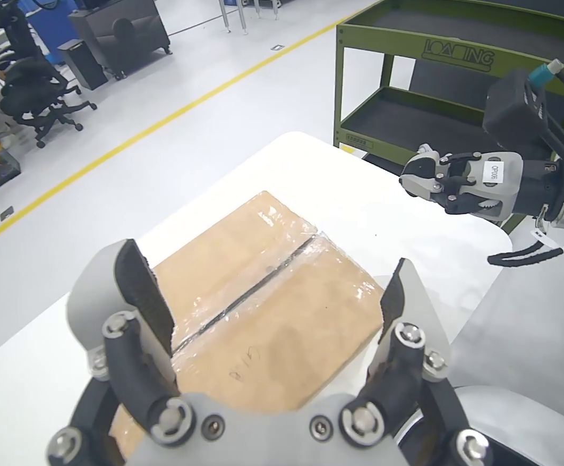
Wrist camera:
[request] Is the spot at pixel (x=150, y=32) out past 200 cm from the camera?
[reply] Yes
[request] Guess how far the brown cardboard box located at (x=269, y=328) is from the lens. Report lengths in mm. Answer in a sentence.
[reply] From the viewpoint of this photo, the brown cardboard box located at (x=269, y=328) is 262 mm away.
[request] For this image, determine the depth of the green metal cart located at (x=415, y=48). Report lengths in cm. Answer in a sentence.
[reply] Seen from the camera, the green metal cart located at (x=415, y=48) lies at a depth of 63.8 cm.
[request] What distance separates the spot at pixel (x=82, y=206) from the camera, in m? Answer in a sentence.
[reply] The camera sees the spot at pixel (x=82, y=206) at a depth of 1.596 m.
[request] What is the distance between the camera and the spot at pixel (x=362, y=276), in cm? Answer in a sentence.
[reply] The estimated depth of the spot at pixel (x=362, y=276) from the camera is 27.7 cm.
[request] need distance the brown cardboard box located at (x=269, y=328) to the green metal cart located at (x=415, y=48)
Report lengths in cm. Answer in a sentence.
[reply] The green metal cart located at (x=415, y=48) lies at a distance from the brown cardboard box located at (x=269, y=328) of about 75.3 cm.
